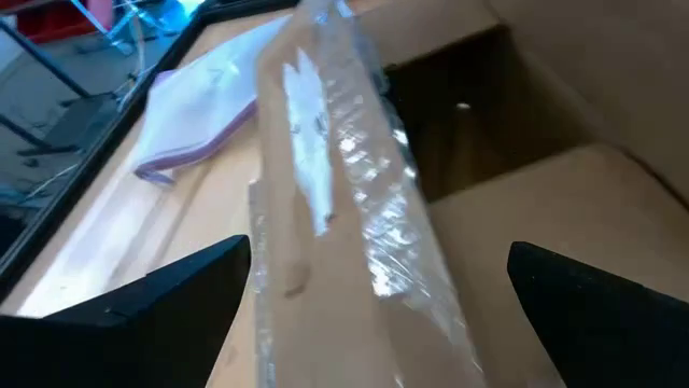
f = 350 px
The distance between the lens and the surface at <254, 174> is 39.0 cm.
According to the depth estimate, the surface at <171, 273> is 7.8 cm from the camera.
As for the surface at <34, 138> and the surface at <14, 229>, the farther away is the surface at <34, 138>.
